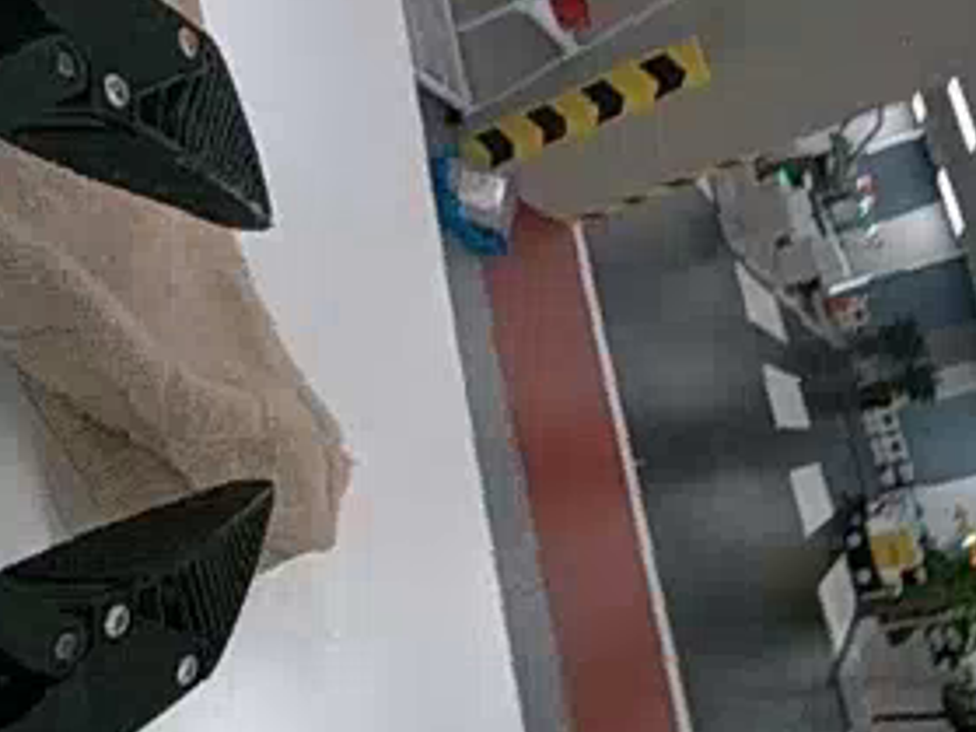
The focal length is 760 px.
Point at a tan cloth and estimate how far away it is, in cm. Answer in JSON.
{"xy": [85, 295], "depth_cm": 24.3}
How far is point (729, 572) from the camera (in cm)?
400.0
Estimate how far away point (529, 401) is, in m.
2.49
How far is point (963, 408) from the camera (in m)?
13.82
